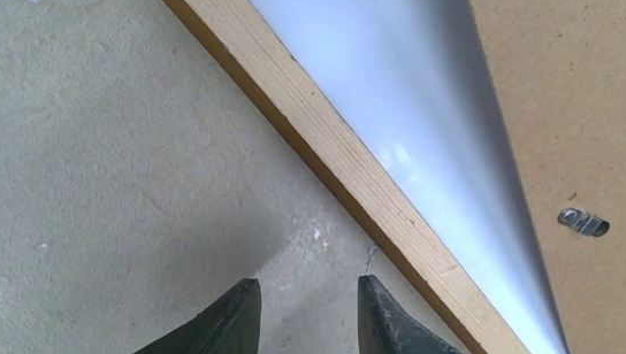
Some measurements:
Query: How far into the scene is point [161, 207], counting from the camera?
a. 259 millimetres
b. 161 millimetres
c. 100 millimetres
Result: b. 161 millimetres
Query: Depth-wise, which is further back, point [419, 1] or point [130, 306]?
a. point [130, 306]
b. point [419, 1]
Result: b. point [419, 1]
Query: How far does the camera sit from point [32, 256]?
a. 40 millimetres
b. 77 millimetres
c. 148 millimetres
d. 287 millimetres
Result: c. 148 millimetres
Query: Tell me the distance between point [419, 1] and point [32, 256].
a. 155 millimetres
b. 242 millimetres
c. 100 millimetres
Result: a. 155 millimetres
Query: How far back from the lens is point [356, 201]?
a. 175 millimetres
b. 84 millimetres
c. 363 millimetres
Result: a. 175 millimetres
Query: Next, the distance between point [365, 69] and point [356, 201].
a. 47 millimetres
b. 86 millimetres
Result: a. 47 millimetres
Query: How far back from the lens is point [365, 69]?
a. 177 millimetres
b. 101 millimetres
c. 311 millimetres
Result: a. 177 millimetres
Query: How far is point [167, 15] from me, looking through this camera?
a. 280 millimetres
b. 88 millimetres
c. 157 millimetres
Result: c. 157 millimetres
